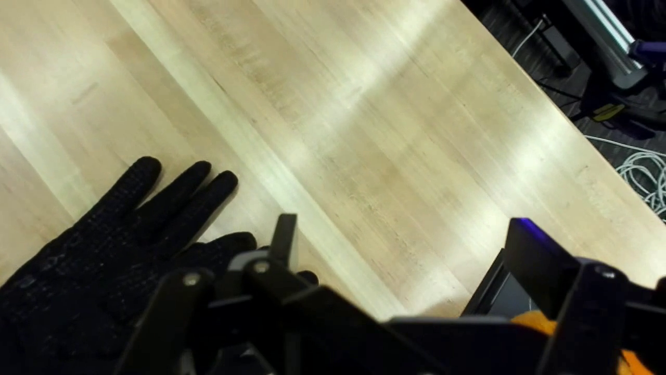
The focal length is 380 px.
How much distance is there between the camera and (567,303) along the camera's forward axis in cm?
9.3

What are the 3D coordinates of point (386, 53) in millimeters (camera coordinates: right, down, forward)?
(53, -131, 374)

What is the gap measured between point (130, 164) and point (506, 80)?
363 mm

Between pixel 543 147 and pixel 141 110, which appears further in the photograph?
pixel 543 147

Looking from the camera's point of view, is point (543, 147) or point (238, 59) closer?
point (238, 59)

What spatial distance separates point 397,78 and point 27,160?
324 millimetres

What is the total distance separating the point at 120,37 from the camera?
1.111 feet

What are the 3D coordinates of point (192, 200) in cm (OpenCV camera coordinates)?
(-11.0, 1.0, 30.0)

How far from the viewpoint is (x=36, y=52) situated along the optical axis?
32.4 cm

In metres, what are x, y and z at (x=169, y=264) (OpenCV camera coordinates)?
(-0.120, 0.057, 0.281)

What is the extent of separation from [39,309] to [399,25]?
385 millimetres

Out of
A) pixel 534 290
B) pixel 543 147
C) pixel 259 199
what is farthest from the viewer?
pixel 543 147

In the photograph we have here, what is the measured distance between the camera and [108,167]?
12.26 inches

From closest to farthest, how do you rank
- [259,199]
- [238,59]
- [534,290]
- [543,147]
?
[534,290]
[259,199]
[238,59]
[543,147]

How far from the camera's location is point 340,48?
36.9cm

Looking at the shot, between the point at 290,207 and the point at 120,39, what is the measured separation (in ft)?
0.694

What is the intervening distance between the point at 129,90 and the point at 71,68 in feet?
0.168

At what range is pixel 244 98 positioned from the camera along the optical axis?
0.343m

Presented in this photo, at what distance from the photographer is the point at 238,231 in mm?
314

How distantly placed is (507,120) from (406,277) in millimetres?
188

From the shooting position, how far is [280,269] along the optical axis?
11.3 centimetres

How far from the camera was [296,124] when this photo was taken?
0.344 meters

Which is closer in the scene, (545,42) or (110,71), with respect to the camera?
(110,71)
